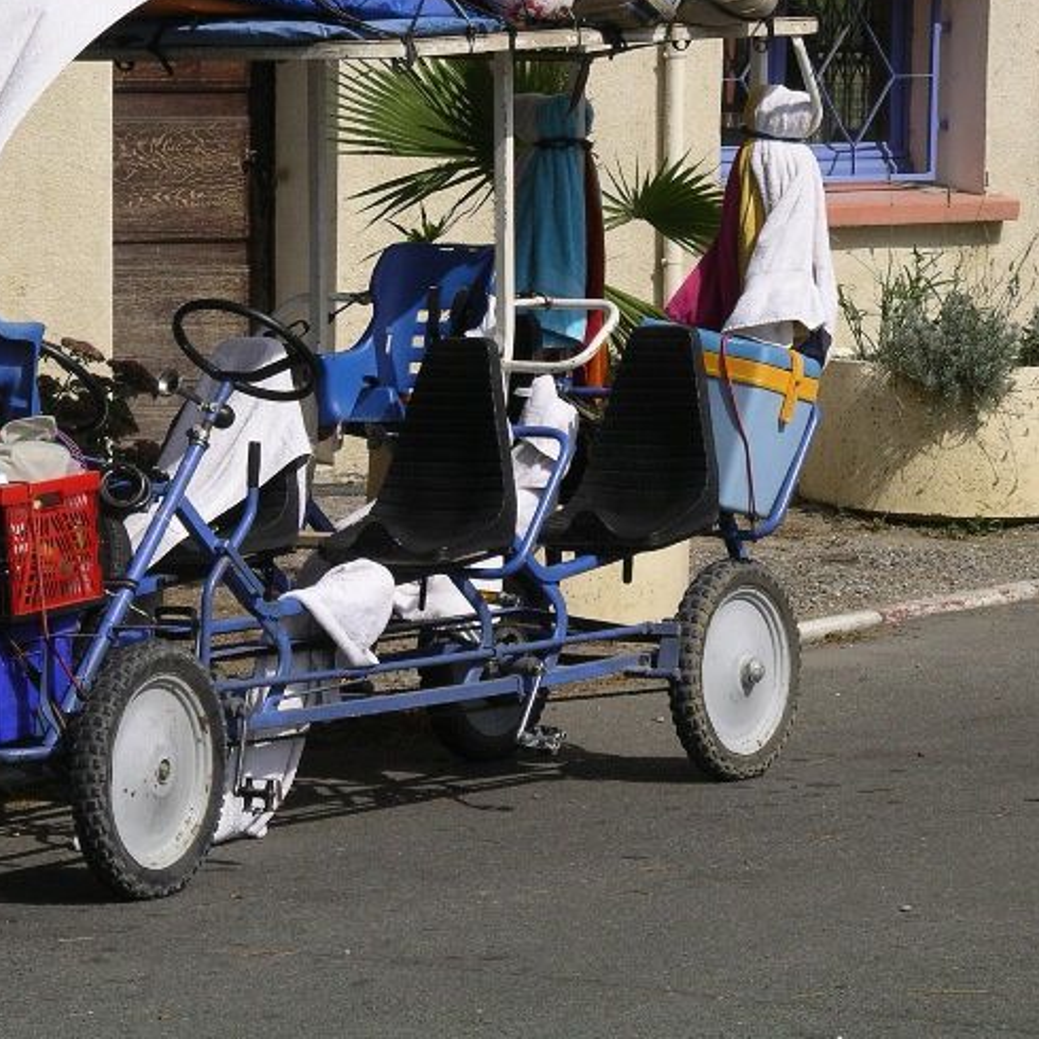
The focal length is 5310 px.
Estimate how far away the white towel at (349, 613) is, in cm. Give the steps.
Edge pixels: (307, 585), (377, 663)
Physical span ≈ 25.9 cm
Span in the image = √((377 − 307)² + (663 − 585)²) = 105 px
Distance from the camera = focal length × physical span ÷ span in the image = 5310 × 25.9 ÷ 105 = 1309.8 cm
